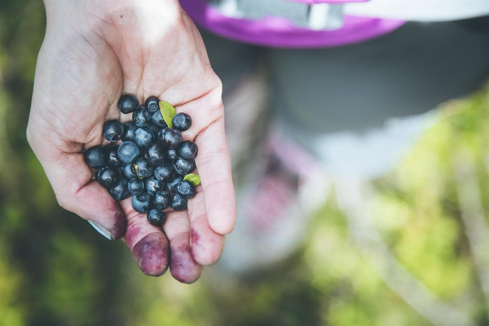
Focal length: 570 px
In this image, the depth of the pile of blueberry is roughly 10.6 inches.
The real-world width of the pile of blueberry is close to 2.0 inches.
